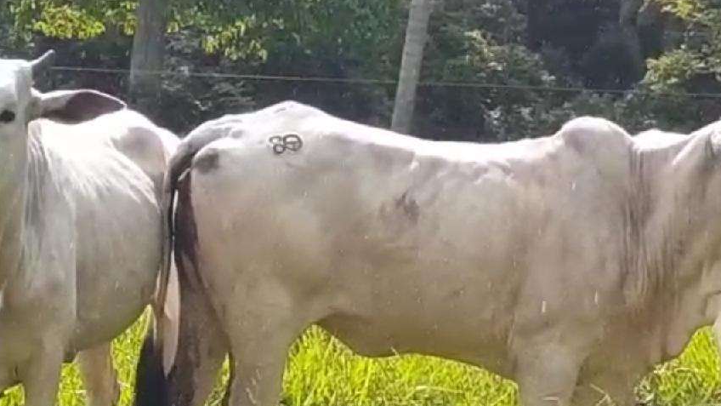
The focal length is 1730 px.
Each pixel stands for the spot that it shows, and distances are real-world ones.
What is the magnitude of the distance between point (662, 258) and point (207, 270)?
5.55ft

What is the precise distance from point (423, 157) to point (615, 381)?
1099 millimetres

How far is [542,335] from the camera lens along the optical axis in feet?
20.1

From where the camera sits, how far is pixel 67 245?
5594 mm

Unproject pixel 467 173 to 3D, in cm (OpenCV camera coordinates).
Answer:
(39, -11, 628)

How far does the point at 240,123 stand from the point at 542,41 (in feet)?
87.2

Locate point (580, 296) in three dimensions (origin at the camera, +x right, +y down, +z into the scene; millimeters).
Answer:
(783, 333, 6168)

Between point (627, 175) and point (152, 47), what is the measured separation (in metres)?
18.6

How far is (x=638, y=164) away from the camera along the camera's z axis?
21.3 ft

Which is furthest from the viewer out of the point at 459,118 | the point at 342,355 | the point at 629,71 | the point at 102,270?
the point at 629,71

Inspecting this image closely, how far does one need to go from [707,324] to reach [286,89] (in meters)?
19.5

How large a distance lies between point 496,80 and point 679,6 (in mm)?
3354

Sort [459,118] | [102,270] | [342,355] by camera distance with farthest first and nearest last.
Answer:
[459,118]
[342,355]
[102,270]

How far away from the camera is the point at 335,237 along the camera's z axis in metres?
6.02

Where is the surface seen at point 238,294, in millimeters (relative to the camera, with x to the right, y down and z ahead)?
(-423, 316, 5999)

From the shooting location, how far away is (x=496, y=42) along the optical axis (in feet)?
99.2

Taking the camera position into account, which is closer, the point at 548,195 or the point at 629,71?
the point at 548,195

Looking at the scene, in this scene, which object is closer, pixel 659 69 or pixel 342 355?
pixel 342 355

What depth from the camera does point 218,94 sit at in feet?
81.0

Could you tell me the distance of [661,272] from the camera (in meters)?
6.42

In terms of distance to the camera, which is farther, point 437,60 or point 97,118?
point 437,60

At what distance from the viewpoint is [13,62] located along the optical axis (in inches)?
210

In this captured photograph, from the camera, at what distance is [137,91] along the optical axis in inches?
925
